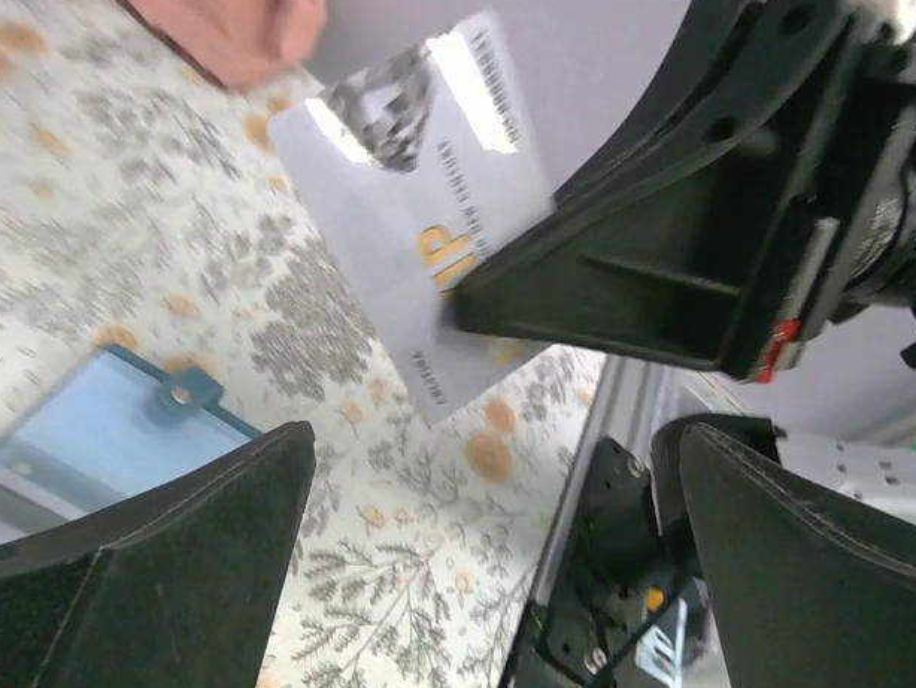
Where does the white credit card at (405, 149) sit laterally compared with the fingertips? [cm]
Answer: 1.9 centimetres left.
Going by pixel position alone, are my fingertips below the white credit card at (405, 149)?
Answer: Yes.
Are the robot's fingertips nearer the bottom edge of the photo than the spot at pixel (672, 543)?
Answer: No.
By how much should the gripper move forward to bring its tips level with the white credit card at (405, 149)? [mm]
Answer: 36 millimetres.
